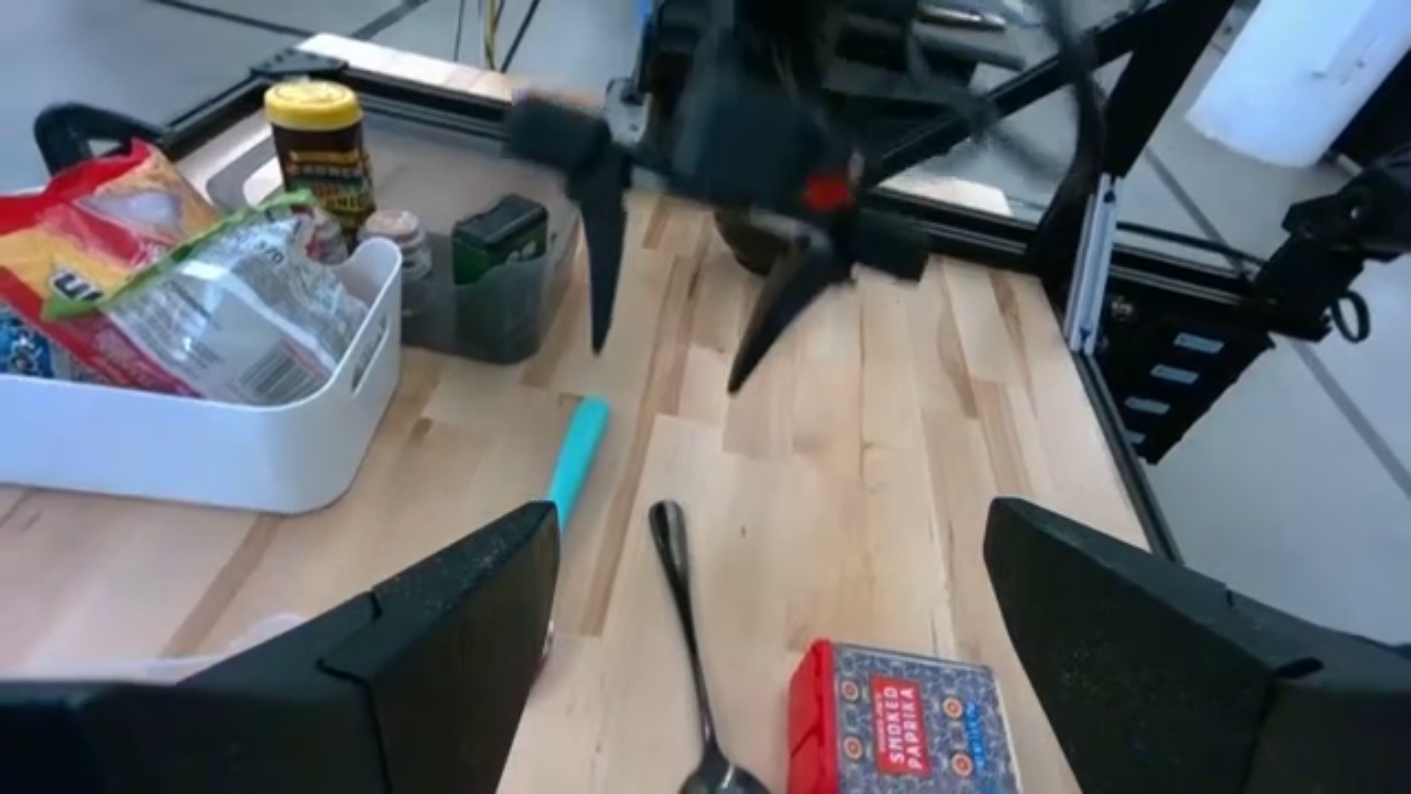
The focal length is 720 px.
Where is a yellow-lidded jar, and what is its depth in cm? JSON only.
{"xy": [311, 106], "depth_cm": 41.1}
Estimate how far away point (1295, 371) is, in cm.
238.7
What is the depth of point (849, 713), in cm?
28.4
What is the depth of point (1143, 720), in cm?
7.5
